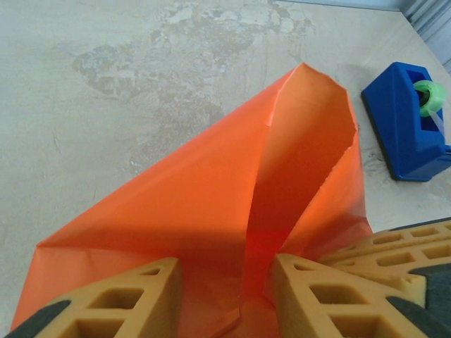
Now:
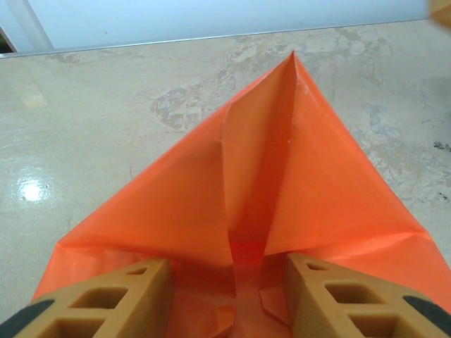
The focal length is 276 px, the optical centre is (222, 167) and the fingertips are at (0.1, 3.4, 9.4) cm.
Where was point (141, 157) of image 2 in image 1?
[66, 126]
